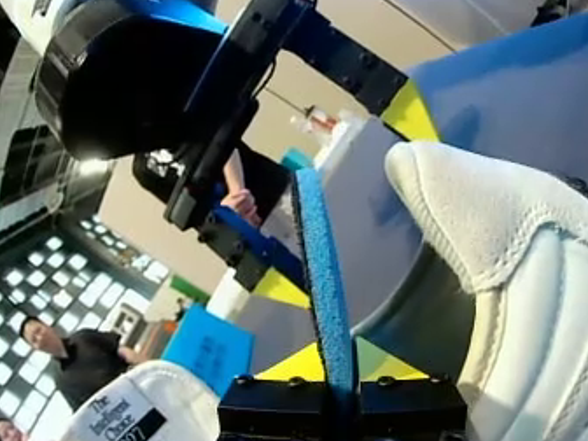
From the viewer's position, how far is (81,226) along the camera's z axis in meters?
6.225

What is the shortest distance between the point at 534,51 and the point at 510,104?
73 mm

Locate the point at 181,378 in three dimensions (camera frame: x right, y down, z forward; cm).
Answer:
(-4.7, 6.4, 13.6)

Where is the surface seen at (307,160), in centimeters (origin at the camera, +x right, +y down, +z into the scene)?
(6.6, -31.1, 189.7)

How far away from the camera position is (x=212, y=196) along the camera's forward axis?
19.2 cm

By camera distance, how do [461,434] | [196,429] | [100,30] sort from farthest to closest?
[196,429] → [100,30] → [461,434]

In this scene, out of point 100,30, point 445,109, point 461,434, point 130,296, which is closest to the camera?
point 461,434

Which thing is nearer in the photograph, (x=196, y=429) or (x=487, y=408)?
(x=487, y=408)

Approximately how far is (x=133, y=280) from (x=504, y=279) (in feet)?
21.045

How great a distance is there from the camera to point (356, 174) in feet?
2.307

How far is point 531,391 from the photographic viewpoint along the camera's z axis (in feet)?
0.230

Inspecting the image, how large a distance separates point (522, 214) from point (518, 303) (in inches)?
0.84

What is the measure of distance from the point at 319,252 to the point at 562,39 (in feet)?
1.053

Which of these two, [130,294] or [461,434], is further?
[130,294]

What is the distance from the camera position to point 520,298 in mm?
72

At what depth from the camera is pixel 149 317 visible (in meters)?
3.666

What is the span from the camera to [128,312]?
3524 mm

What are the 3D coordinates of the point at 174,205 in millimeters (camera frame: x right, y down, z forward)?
(-66, -7, 195)

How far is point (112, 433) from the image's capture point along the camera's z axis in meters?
0.119

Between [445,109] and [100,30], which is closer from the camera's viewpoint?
[100,30]

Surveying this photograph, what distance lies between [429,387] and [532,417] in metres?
0.030

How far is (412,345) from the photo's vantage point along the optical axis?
0.126 meters

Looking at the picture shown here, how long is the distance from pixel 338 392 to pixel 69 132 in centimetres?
12.2
